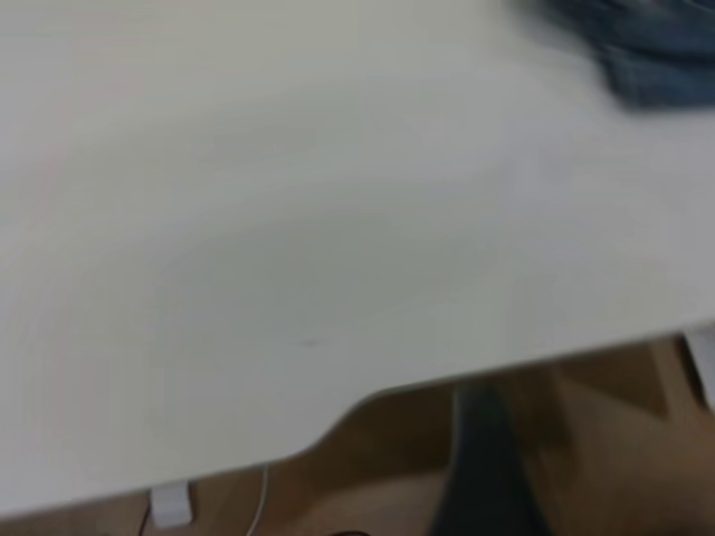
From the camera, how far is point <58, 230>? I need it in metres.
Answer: 0.395m.
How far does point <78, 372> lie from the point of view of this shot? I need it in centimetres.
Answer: 36.0cm.
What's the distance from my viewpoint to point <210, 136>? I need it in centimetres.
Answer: 41.5cm.
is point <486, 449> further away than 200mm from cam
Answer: No.
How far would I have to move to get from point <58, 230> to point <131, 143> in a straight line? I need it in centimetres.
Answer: 6.7cm.
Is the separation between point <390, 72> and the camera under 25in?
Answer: Yes.
